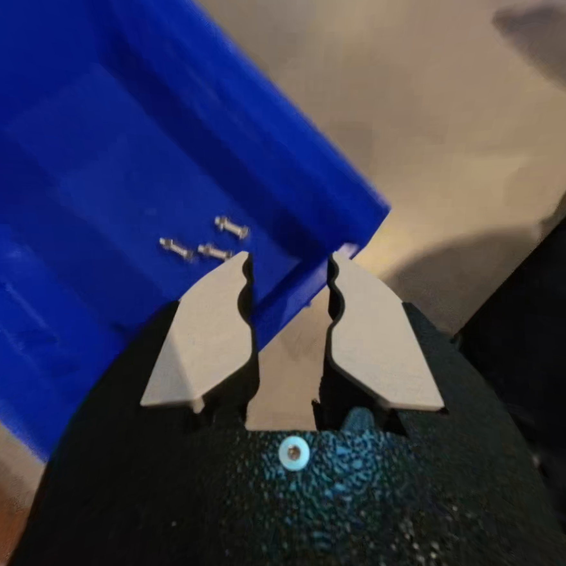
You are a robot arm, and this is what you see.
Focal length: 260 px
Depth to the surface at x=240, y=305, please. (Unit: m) Approx. 0.094 meters.
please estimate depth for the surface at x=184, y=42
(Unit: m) Approx. 0.176 meters.
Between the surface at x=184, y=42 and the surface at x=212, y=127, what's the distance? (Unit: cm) Approx. 6.6 centimeters.
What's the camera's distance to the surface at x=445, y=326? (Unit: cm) Approx. 25.8 centimeters.
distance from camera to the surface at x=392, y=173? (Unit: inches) Approx. 10.3 inches.
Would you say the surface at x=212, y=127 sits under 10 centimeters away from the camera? No.
